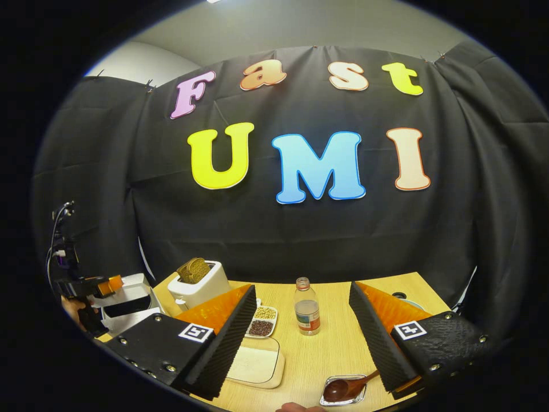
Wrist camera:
the bottle observed depth - 38.5 cm
closest between the wooden table located at (329, 349) and the spot at (298, 179) - the wooden table located at (329, 349)
